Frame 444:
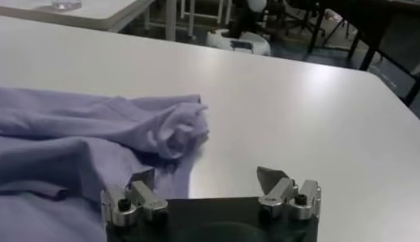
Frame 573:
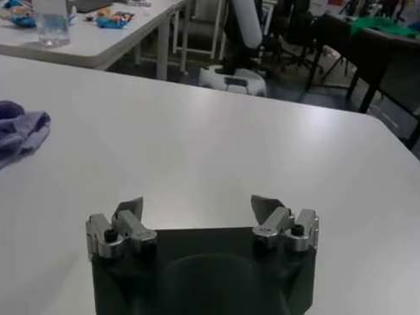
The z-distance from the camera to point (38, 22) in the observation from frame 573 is sixty-four centimetres.
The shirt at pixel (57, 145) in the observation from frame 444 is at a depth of twenty-three centimetres.
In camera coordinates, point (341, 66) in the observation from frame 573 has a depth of three hundred ninety-eight centimetres.
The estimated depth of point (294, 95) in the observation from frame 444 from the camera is forty-three centimetres.
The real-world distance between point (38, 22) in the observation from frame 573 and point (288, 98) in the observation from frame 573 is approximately two hundred fifty centimetres.
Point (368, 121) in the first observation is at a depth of forty centimetres.
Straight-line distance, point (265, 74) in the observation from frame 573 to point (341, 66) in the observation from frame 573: one hundred thirty-eight centimetres.
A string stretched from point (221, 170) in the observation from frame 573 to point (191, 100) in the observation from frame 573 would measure twenty centimetres.
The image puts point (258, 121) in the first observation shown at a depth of thirty-six centimetres.
